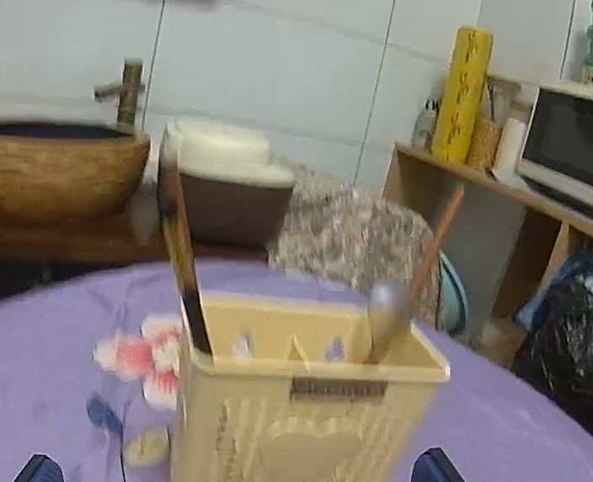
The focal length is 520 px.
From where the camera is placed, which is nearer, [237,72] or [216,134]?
[216,134]

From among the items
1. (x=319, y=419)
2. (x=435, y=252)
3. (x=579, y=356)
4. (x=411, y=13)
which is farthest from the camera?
(x=411, y=13)

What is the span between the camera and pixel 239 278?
26.74 inches

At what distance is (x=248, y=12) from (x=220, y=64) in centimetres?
15.2

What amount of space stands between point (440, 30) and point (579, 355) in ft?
3.292

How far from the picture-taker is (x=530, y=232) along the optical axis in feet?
3.863

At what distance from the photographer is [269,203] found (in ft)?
2.788

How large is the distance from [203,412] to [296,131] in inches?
45.98

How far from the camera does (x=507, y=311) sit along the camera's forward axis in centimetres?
123.8

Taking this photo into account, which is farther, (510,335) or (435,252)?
(510,335)

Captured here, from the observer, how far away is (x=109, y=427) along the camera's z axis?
0.366 meters

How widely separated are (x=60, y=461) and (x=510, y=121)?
47.35 inches

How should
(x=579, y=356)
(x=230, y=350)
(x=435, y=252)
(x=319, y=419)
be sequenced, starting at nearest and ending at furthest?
1. (x=319, y=419)
2. (x=230, y=350)
3. (x=435, y=252)
4. (x=579, y=356)

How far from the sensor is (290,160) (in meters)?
1.358

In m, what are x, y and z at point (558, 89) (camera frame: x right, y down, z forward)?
(0.591, -0.355, 1.025)

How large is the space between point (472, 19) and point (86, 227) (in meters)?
1.244

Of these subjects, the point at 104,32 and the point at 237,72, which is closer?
the point at 104,32

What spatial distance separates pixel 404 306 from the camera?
12.35 inches

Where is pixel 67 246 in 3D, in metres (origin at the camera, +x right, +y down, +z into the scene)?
(-0.355, 0.001, 0.754)

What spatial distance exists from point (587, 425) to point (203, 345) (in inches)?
30.77

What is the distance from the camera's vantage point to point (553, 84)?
104.2 centimetres

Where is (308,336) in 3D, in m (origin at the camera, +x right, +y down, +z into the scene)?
(0.008, 0.058, 0.311)

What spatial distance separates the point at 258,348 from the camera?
303mm
